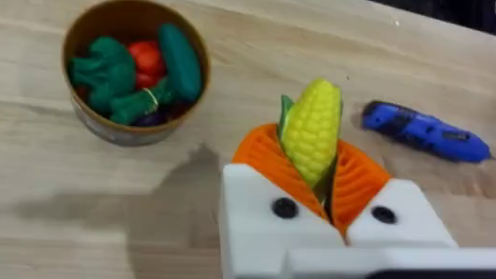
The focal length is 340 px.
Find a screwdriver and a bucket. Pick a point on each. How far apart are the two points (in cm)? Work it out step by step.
Screwdriver: pixel (424, 130), depth ≈ 48.7 cm
Bucket: pixel (136, 71), depth ≈ 34.2 cm
Difference across the image ≈ 38.1 cm
Depth difference = 48.7 - 34.2 = 14.5 cm
Total distance = sqrt(difference across the image^2 + depth difference^2) = sqrt(38.1^2 + 14.5^2) = 40.8 cm
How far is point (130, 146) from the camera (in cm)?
39.9
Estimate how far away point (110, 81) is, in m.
0.316
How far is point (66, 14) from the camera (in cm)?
42.4
